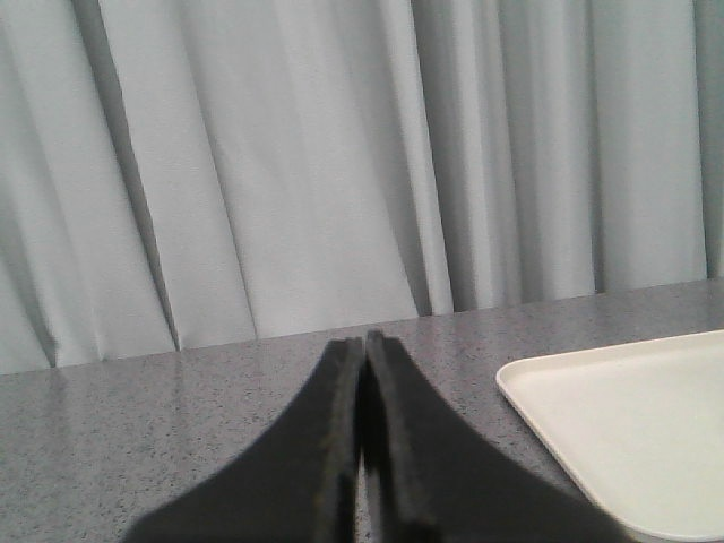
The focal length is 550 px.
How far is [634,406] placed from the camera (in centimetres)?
37.7

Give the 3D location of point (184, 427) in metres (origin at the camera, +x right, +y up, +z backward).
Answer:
(-0.141, -0.143, -0.441)

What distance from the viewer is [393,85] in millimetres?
631

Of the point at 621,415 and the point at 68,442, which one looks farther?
the point at 68,442

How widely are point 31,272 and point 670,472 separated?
632 millimetres

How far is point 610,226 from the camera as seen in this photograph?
0.70 meters

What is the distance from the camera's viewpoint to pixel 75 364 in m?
0.64

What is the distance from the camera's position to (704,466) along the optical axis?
30.2 centimetres

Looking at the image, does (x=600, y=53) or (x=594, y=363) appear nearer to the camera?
(x=594, y=363)

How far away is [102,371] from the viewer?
60.0 cm

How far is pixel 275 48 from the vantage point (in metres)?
0.60

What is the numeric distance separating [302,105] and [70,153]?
249mm

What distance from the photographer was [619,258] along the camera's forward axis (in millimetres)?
696

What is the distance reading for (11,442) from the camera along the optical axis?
453 millimetres

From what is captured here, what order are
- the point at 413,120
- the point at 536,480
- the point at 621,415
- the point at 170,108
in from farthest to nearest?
the point at 413,120
the point at 170,108
the point at 621,415
the point at 536,480

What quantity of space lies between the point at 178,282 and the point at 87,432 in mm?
199

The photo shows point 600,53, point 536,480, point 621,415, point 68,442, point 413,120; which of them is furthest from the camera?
point 600,53

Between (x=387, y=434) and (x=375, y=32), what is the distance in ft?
1.99

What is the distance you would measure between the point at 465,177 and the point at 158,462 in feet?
1.45

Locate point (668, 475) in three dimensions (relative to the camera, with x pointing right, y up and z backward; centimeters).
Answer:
(16.3, -12.3, -29.9)

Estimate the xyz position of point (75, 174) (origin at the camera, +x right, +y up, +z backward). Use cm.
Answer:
(-30.5, 7.6, -59.3)

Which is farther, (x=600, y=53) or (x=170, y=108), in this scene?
(x=600, y=53)

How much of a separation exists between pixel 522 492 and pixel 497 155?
63.6cm
